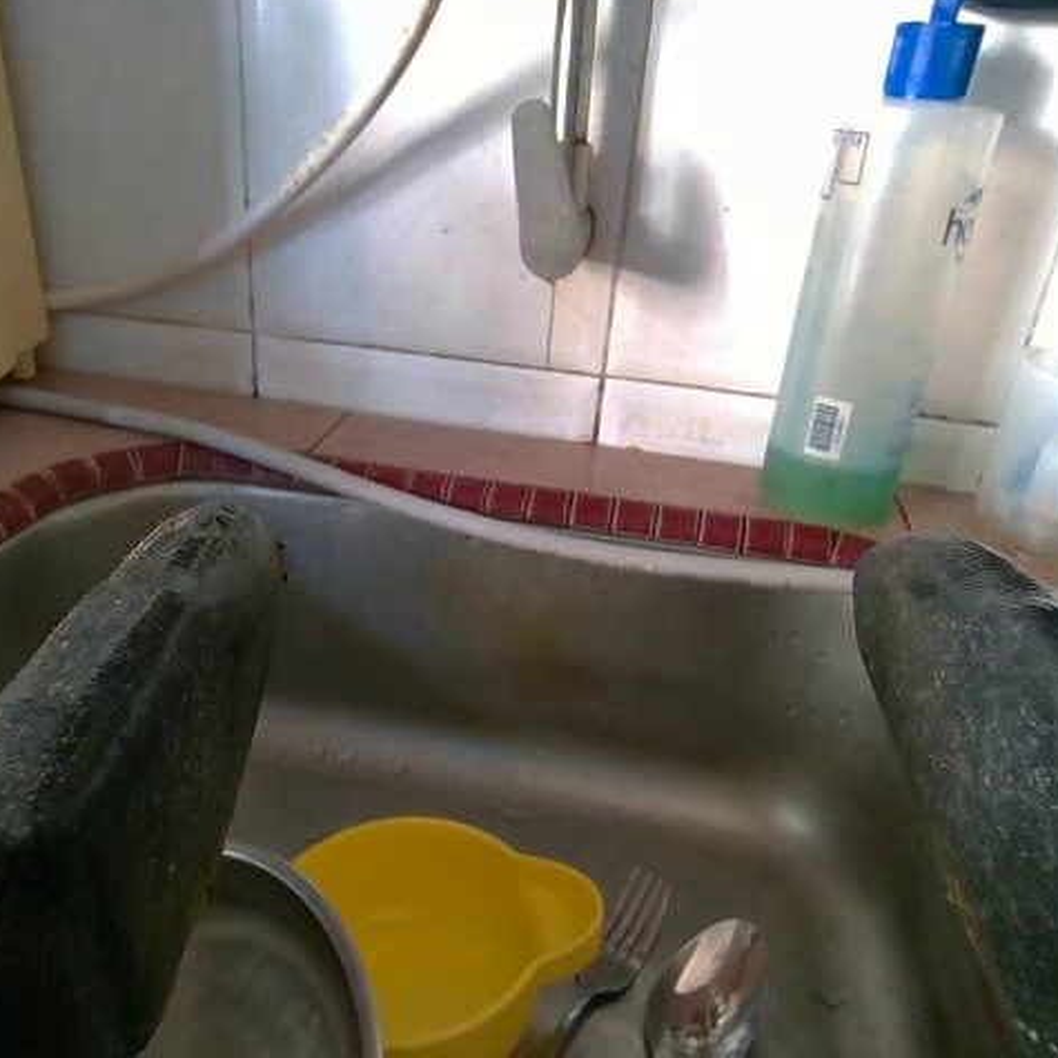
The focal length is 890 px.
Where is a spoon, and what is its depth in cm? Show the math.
Pixel: (709, 992)
Endpoints: (651, 987), (762, 987)
Span in the image = 762 - 651 = 111 px
True span ≈ 4.6 cm
Distance from the camera = focal length × true span / span in the image = 890 × 4.6 / 111 = 36.9 cm
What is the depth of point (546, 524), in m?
0.404
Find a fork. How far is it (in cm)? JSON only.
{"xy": [633, 918], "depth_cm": 38.5}
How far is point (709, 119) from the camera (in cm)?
40.2
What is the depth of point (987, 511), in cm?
40.1
